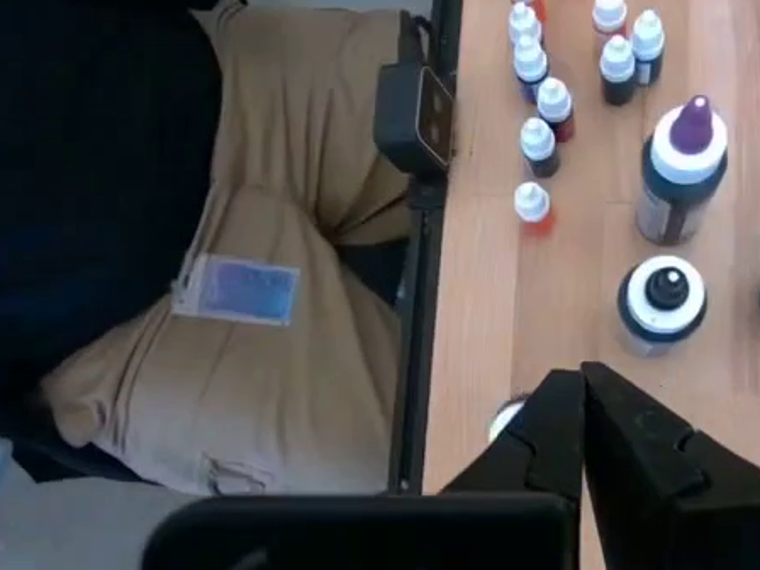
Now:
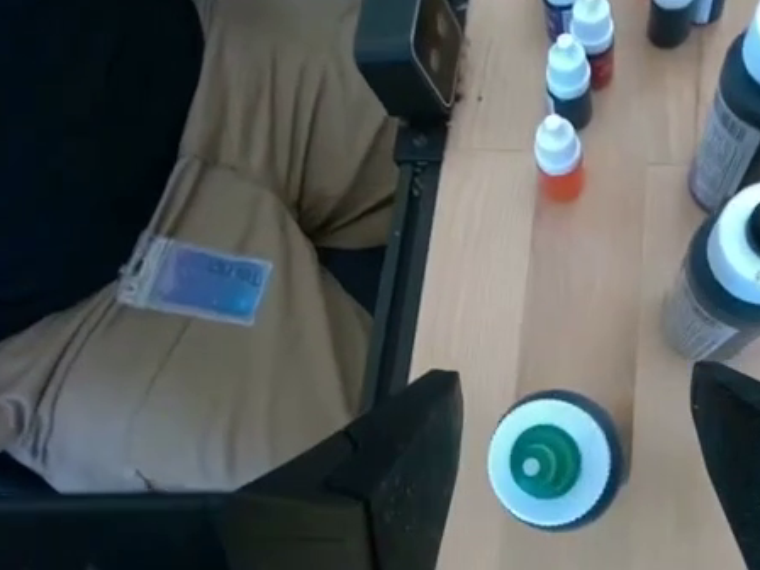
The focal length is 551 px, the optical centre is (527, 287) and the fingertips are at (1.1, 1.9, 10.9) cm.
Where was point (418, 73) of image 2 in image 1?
[422, 148]
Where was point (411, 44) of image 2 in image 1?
[416, 130]
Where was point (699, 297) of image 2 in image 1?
[626, 326]
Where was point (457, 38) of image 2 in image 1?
[450, 106]
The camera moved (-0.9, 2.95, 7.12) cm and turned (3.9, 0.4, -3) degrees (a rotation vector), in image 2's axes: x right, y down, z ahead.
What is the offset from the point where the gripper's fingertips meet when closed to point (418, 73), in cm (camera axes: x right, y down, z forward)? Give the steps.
Same point in image 1: (422, 148)
Lens distortion: small
Without the rotation = (422, 148) rotated by (-3.9, -0.4, 3) degrees = (426, 182)
Shift in y = 182 - 73 = 109 px
Pixels from centre = 182 - 287 = -105 px
Depth = (focal length * move down - pixels from centre * move ahead) / shift = (551 * 2.95 - (-105) * 7.12) / 109 = (1625.45 - (-747.6)) / 109 = 2373.05 / 109 = 21.8 cm
Right of the camera = (x - centre x) * depth / focal length = (418 - 527) * 21.8 / 551 = -4.3 cm
Down from the camera = (y - centre y) * depth / focal length = (73 - 287) * 21.8 / 551 = -8.5 cm
From the fingertips = (right, down, depth) - fingertips = (-4.3, -8.5, 21.8) - (1.1, 1.9, 10.9) = (-5.4, -10.4, 10.9) cm
If I closed now, would that point be between the fingertips? no
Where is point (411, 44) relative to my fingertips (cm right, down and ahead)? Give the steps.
Same point in image 1: (416, 130)
Lens distortion: small
Without the rotation = (416, 130) rotated by (-3.9, -0.4, 3) degrees = (421, 164)
Shift in y = 164 - 44 = 120 px
Pixels from centre = 164 - 287 = -123 px
Depth = (focal length * move down - pixels from centre * move ahead) / shift = (551 * 2.95 - (-123) * 7.12) / 120 = (1625.45 - (-875.76)) / 120 = 2501.21 / 120 = 20.8 cm
Right of the camera = (x - centre x) * depth / focal length = (411 - 527) * 20.8 / 551 = -4.4 cm
Down from the camera = (y - centre y) * depth / focal length = (44 - 287) * 20.8 / 551 = -9.2 cm
From the fingertips = (right, down, depth) - fingertips = (-4.4, -9.2, 20.8) - (1.1, 1.9, 10.9) = (-5.5, -11.1, 9.9) cm
If I closed now, would that point be between the fingertips? no
